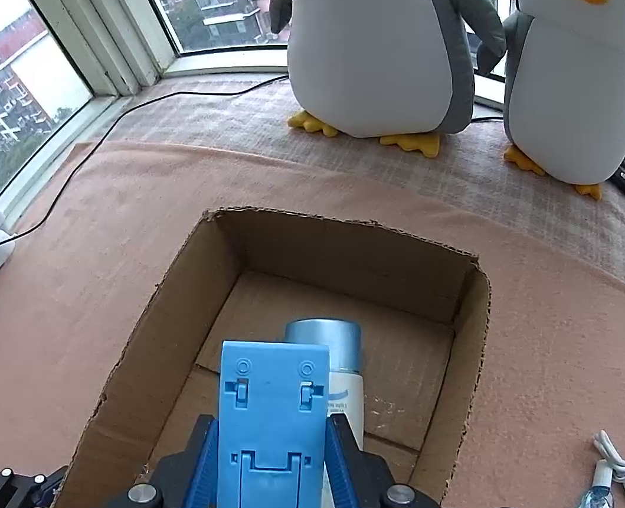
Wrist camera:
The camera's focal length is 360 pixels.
Based on this photo, what's the distance between the cardboard box at pixel (x=469, y=347) and the blue stand at pixel (x=268, y=441)? Round it. 4in.
How far does the point at (x=15, y=95) sit from the point at (x=327, y=421)? Round it. 24in.
Estimate depth: the cardboard box at pixel (x=469, y=347). Round it. 6in.
